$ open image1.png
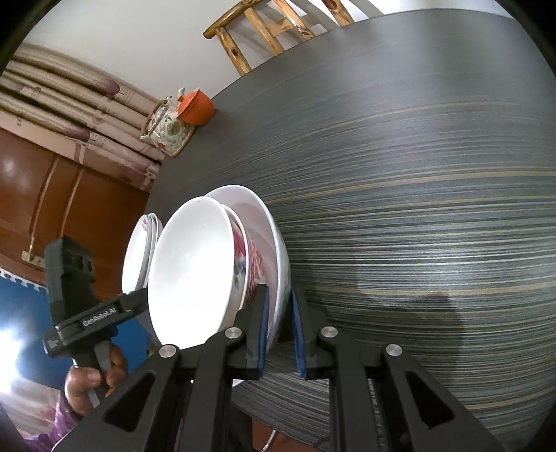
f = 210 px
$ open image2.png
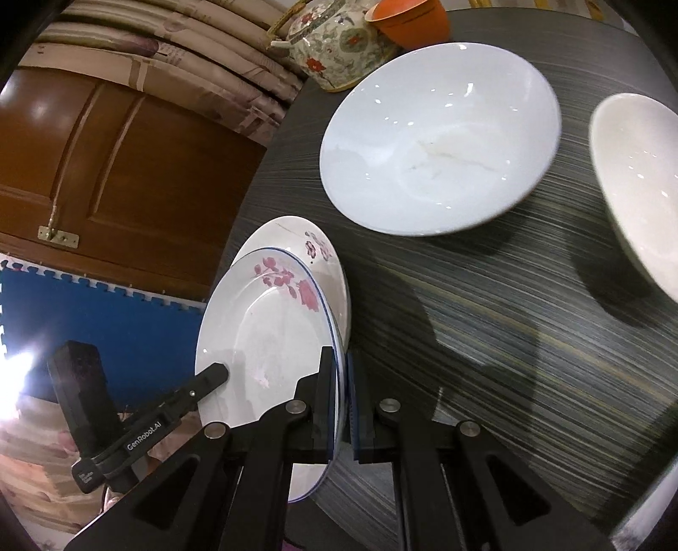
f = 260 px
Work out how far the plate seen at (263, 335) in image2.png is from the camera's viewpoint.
18.4 cm
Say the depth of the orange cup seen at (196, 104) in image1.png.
37.4 cm
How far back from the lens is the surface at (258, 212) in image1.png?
14.9 cm
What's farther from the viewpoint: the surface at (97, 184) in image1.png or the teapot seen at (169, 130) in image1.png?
the surface at (97, 184) in image1.png
